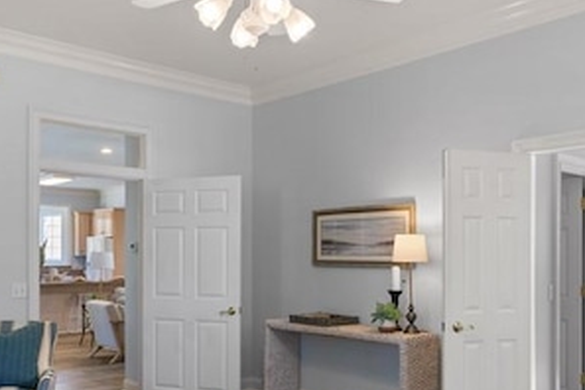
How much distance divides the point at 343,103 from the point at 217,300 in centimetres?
198

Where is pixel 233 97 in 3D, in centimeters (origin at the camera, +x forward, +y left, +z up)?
(627, 57, 91)

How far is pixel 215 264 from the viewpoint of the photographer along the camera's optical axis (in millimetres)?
5325

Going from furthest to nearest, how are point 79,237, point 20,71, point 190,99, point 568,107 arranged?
point 79,237, point 190,99, point 20,71, point 568,107

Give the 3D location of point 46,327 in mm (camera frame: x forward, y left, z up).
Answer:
(4313, 1709, -925)

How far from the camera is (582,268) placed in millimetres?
5389

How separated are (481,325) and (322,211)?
6.22 feet

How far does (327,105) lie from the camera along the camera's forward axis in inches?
224

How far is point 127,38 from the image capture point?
4882 mm

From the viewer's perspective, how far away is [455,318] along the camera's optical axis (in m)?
4.11

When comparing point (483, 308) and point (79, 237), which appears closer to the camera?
point (483, 308)

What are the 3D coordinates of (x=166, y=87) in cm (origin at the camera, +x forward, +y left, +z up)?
(574, 111, 92)

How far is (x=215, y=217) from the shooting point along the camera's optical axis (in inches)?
212

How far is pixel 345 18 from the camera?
4.56m

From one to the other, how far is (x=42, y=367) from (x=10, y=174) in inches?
58.7

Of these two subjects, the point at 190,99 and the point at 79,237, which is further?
the point at 79,237

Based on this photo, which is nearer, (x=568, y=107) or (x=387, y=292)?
(x=568, y=107)

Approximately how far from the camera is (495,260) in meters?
4.25

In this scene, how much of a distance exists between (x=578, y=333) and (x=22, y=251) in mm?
4477

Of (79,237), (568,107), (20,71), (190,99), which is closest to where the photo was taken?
(568,107)

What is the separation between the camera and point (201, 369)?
522 centimetres

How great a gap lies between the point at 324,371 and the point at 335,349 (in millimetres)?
245

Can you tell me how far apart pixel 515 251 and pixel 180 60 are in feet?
9.98
